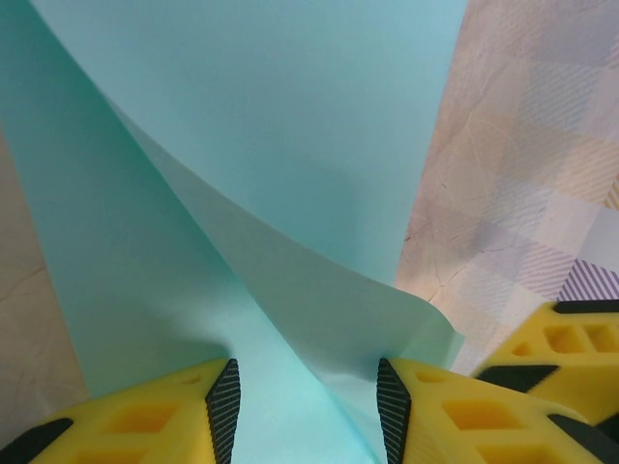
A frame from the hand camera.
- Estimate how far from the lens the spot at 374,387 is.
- Roughly 10.8cm
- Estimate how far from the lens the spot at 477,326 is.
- Roughly 26.4cm
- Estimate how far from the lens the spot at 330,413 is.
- Roughly 14.5cm
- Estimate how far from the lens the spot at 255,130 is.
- Roughly 7.0cm
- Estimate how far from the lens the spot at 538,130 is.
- Roughly 18.5cm
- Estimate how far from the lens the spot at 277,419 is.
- Roughly 11.9cm
